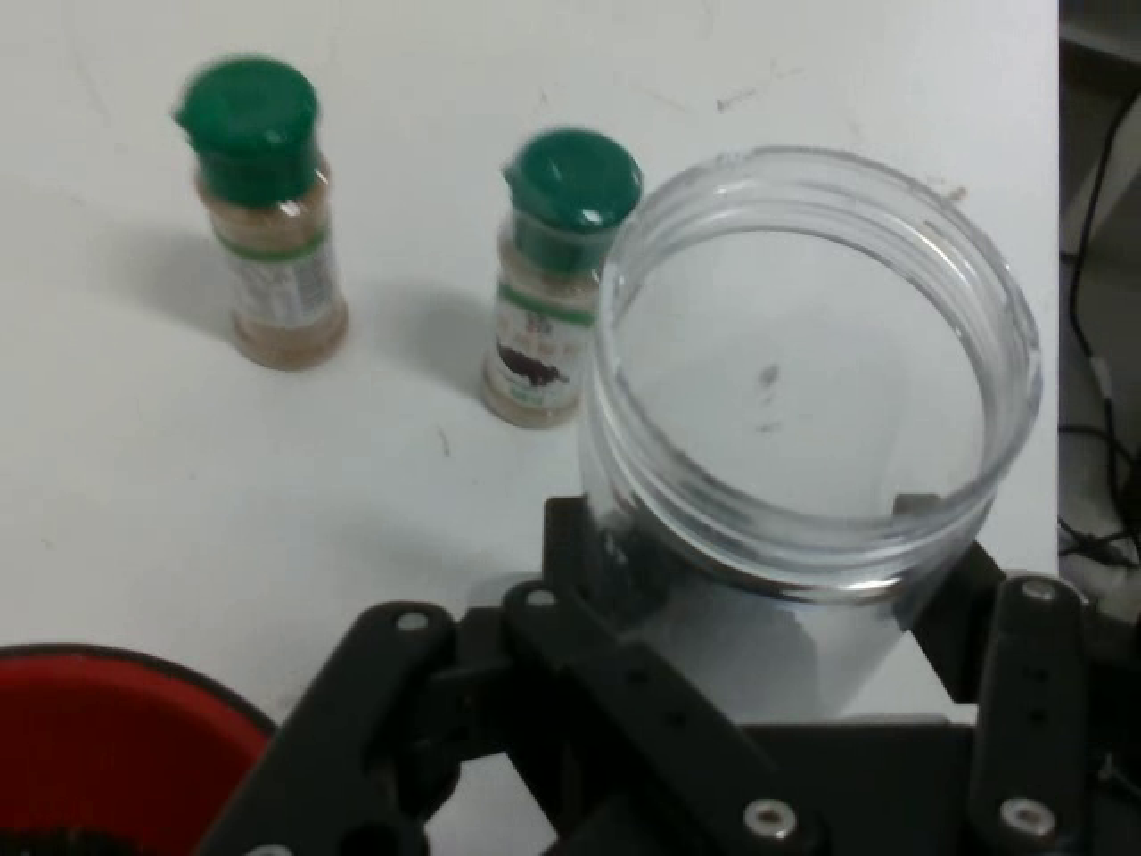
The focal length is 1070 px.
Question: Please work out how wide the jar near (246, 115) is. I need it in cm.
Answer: I'd say 3.4 centimeters.

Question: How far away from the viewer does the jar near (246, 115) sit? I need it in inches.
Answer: The depth is 11.4 inches.

